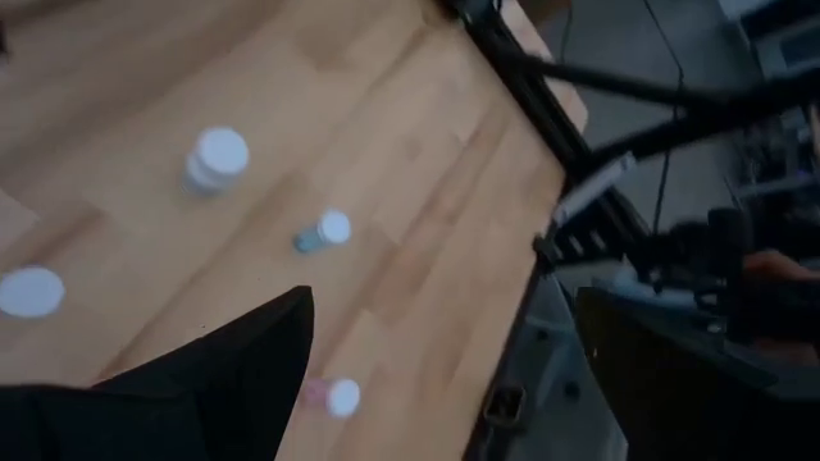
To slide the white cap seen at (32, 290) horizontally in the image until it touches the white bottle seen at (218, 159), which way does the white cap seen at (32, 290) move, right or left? right
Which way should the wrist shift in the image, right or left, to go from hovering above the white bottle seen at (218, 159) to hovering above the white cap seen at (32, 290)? left
